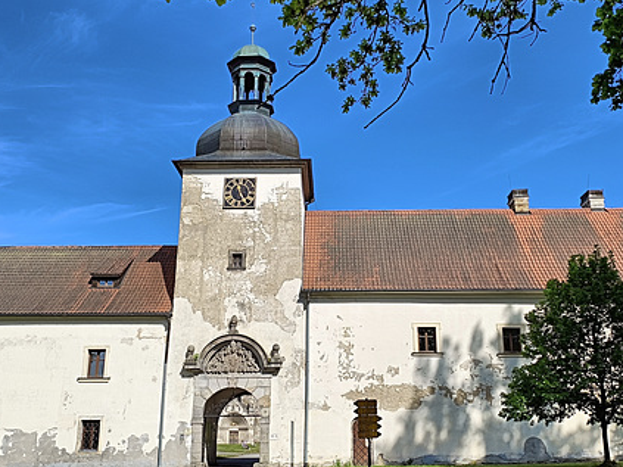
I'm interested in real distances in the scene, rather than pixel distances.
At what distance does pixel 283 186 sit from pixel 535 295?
33.2 ft

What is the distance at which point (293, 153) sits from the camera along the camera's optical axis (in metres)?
27.2

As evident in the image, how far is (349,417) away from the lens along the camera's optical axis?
23188 mm

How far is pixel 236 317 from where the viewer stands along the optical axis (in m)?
24.3

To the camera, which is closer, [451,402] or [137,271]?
[451,402]

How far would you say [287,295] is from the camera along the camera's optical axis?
2460 cm

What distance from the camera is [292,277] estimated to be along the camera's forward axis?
24780 mm

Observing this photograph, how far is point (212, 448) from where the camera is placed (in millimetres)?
26846

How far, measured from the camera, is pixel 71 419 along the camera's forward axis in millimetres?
23812

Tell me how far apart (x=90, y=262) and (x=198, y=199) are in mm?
6136

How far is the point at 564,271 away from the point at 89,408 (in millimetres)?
17886

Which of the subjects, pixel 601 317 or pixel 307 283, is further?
pixel 307 283

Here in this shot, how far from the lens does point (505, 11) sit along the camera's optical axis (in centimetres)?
621

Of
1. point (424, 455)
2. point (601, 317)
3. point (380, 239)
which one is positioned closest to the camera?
point (601, 317)

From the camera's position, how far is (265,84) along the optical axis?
27923mm

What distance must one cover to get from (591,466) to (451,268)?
836 cm

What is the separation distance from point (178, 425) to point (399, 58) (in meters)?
19.7

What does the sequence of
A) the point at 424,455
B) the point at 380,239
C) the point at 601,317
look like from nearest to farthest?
the point at 601,317, the point at 424,455, the point at 380,239

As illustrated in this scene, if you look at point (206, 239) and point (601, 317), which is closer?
point (601, 317)

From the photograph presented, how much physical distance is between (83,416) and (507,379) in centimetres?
1486

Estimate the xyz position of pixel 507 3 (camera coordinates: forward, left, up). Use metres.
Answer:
(6.15, -1.80, 2.11)

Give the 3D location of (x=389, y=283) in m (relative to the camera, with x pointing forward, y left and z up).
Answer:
(24.62, -2.85, -1.83)

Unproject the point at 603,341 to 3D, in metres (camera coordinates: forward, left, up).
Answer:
(18.93, -8.22, -3.03)
